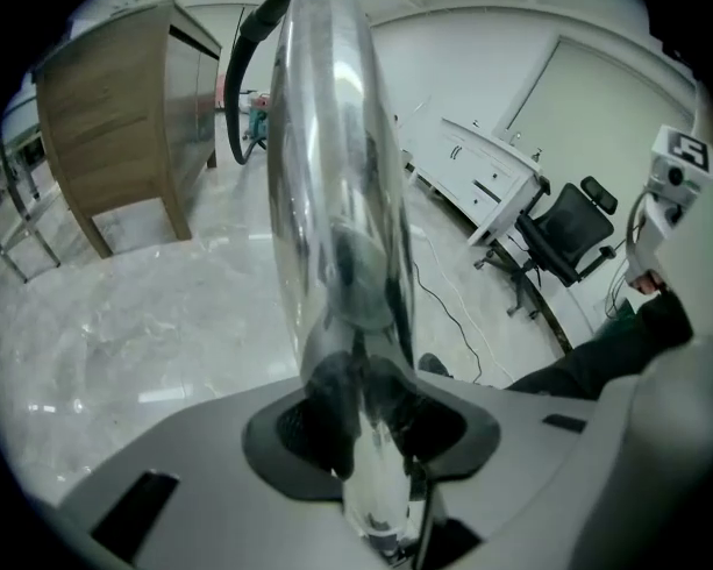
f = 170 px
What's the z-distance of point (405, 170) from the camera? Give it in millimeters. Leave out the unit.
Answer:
2150
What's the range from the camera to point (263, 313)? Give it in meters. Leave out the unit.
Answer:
0.477
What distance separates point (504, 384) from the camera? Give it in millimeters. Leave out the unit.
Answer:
577
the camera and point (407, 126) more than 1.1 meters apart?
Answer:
Yes
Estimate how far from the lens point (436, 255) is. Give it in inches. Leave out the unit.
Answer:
38.9
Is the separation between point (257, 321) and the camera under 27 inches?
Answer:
Yes
